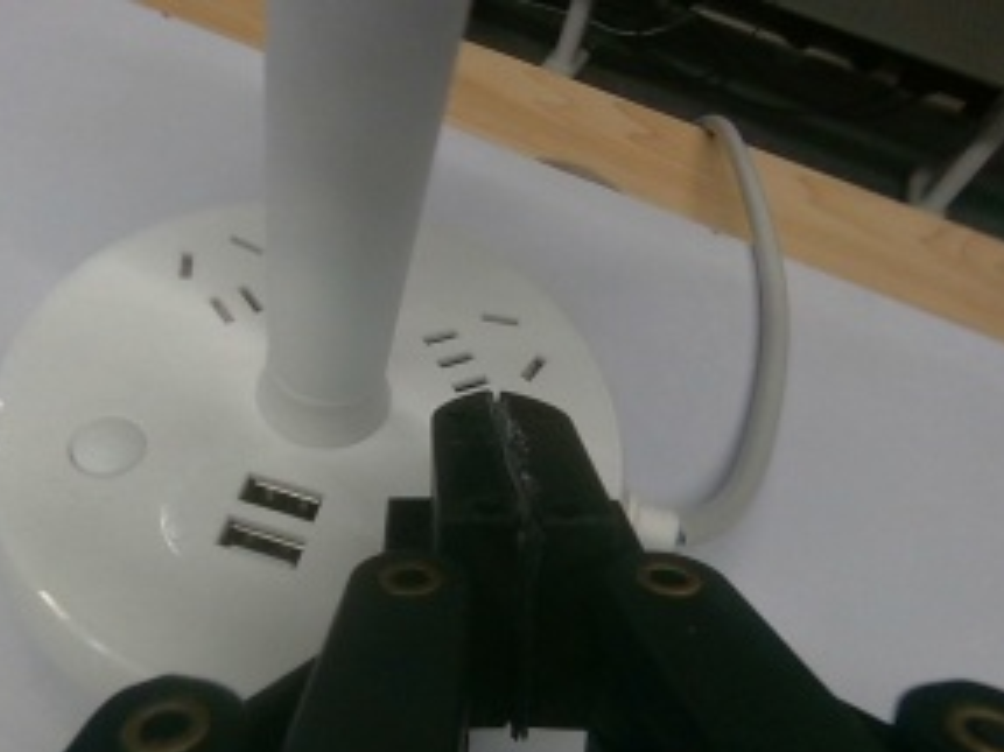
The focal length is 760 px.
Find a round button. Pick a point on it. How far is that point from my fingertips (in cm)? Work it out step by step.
Where the fingertips would meet: at (478, 463), depth ≈ 11.2 cm
Round button: at (110, 442), depth ≈ 12.8 cm
Forward = object depth − fingertip depth = 12.8 − 11.2 = 1.6 cm
Right of the fingertips ≈ -6.1 cm
Down from the fingertips ≈ -0.3 cm
Straight-line distance = √(forward² + right² + down²) = √(1.6² + (-6.1)² + (-0.3)²) = 6.3 cm
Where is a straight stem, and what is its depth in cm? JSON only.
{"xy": [355, 211], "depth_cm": 9.9}
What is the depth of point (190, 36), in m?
0.258
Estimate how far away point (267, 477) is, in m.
0.129
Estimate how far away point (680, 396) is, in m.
0.196
